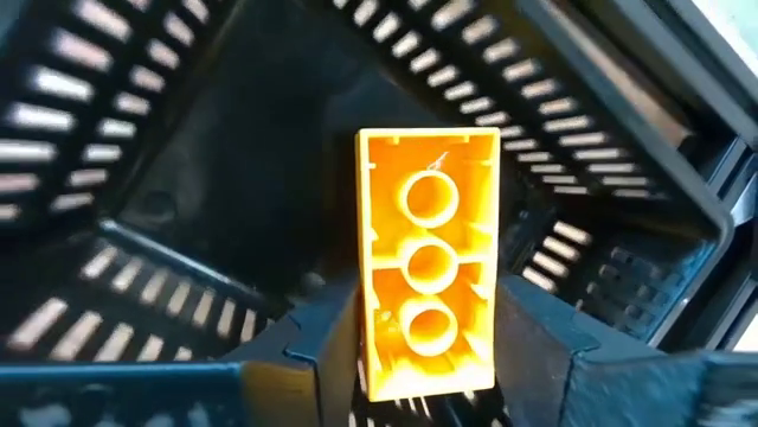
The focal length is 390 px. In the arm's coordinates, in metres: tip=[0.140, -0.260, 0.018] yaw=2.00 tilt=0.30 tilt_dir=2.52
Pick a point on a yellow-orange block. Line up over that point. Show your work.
Yellow-orange block: pixel (428, 273)
Going straight down, the gripper lands at: (421, 280)
Offset right in the picture ≈ -0.003 m
Offset up in the picture ≈ 0.007 m
Picture right, in the arm's axes = (cos(yaw), sin(yaw)) = (cos(2.00), sin(2.00)) = (-0.416, 0.909)
Picture up, in the arm's axes = (-sin(yaw), cos(yaw)) = (-0.909, -0.416)
Move = offset right * picture right + offset up * picture up = -0.003 * (-0.416, 0.909) + 0.007 * (-0.909, -0.416) = (-0.005, -0.006) m
Goal = tip + move = (0.140, -0.260) + (-0.005, -0.006) = (0.135, -0.266) m
Distance to move = sqrt((-0.005)^2 + (-0.006)^2) = 0.008 m
Already lined up (within 0.02 m)? 0.008 < 0.02, so yes
